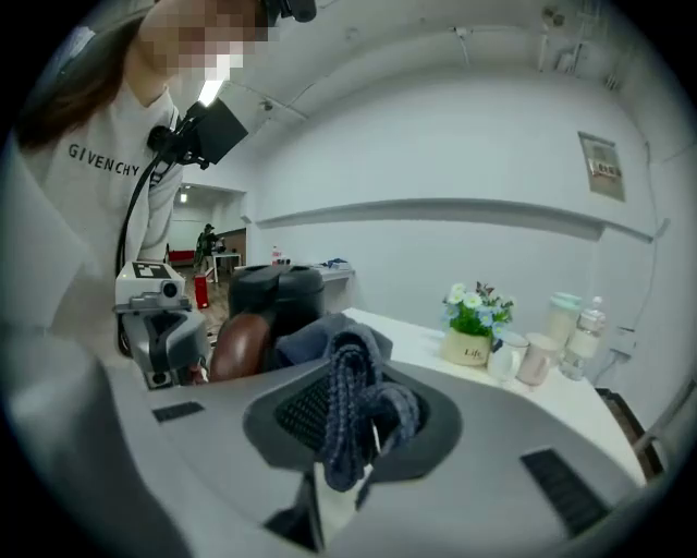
(1) The point at (x=265, y=180) vs the point at (x=432, y=255): is the first one nearer the camera? Reply YES or NO.
Solution: NO.
(2) How far do you reckon the point at (x=209, y=279) is from the point at (x=432, y=255), in centimeters? Just the number.
Solution: 528
(3) How far is the point at (x=209, y=279) from me, looking through this camera, in centimeters? Just the number.
Solution: 374
